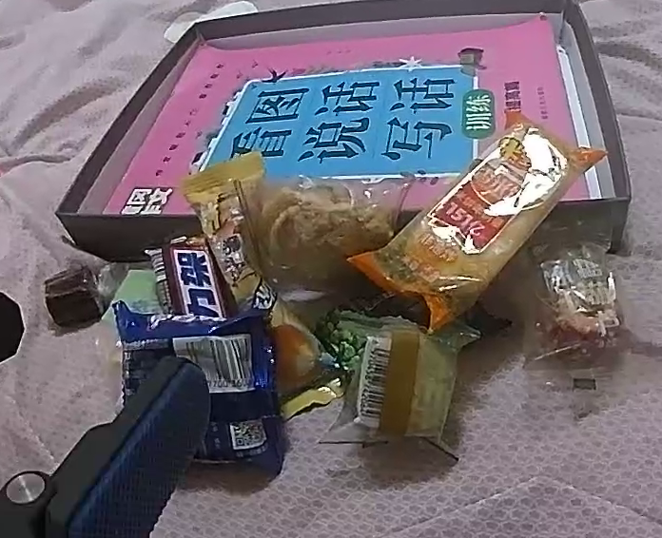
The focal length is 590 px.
Q: Estimate how far from the lens the surface at (632, 511) is. Give it in inches. Tell me briefly.
A: The surface at (632, 511) is at a depth of 6.5 in.
Q: Depth to the surface at (615, 33), please. Give it in inches. Answer in a sentence.
A: The distance between the camera and the surface at (615, 33) comes out to 13.8 in.
Q: Camera-wise, the surface at (562, 109) or the surface at (103, 365), which is closer? Answer in a sentence.
A: Comparing the surface at (562, 109) with the surface at (103, 365), the nearer to the camera is the surface at (103, 365).
Q: What's the distance to the surface at (510, 342) from the camera position? Give it in inches. Answer in a sentence.
A: The range from the camera to the surface at (510, 342) is 8.9 in.
Q: If you measured straight from the surface at (510, 342) to the surface at (615, 33) with a ruler, what would you get? Give it in inches. Answer in a sentence.
A: The vector from the surface at (510, 342) to the surface at (615, 33) has a length of 10.3 in.
Q: Please give distance of the surface at (632, 511) from the surface at (103, 365). Give it in inches. Answer in a sentence.
A: The surface at (103, 365) lies at a distance from the surface at (632, 511) of about 9.3 in.
Q: Range to the surface at (604, 176)? Give it in inches. Answer in a sentence.
A: The photo places the surface at (604, 176) at a depth of 10.6 in.
